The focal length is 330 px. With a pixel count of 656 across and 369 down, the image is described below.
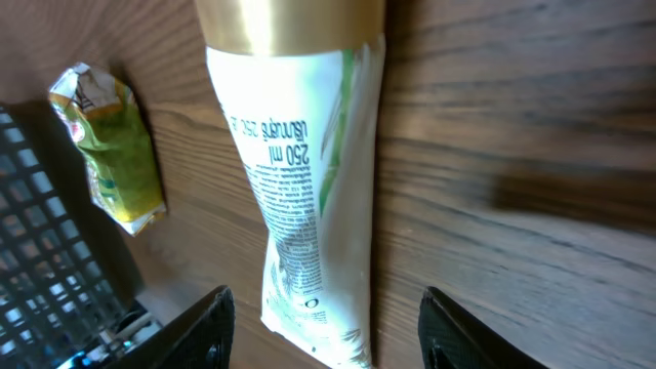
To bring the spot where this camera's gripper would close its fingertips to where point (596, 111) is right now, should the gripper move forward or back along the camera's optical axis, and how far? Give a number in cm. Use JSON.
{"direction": "back", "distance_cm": 1.7}

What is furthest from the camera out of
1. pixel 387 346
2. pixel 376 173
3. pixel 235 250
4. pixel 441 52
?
pixel 235 250

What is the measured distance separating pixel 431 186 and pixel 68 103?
22.4 centimetres

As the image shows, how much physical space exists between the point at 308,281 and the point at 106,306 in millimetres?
533

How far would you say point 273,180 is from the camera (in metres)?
0.092

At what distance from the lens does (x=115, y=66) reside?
244 mm

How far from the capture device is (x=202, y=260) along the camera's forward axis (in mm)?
304

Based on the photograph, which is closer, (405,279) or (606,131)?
(606,131)

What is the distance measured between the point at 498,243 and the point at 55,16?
0.373 m

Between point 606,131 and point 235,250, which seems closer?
point 606,131

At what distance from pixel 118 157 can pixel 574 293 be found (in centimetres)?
26.6

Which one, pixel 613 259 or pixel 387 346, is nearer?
pixel 613 259

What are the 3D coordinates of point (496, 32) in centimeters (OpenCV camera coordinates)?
(4.4, -3.9, 8.4)

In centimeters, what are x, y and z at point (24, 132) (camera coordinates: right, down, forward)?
(-36.4, -6.1, 39.9)

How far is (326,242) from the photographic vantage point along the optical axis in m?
0.106

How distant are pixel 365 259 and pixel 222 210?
5.13 inches

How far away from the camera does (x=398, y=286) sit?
149 millimetres

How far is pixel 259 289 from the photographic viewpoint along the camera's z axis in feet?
0.809

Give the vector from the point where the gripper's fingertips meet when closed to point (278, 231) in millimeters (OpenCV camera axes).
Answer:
(-14, -20, 9)

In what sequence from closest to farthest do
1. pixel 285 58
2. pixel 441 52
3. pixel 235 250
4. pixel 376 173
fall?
pixel 285 58, pixel 441 52, pixel 376 173, pixel 235 250

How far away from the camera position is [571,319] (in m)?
0.103

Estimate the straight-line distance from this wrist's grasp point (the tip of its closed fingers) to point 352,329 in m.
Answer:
0.053

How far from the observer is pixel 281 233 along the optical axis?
0.104 m

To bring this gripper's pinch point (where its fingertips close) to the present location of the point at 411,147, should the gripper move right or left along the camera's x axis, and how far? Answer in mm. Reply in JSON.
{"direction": "right", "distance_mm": 30}

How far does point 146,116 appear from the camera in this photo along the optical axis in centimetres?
24.7

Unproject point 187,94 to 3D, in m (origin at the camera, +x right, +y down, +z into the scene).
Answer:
(-0.081, -0.052, 0.195)

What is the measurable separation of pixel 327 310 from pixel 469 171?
2.80 inches
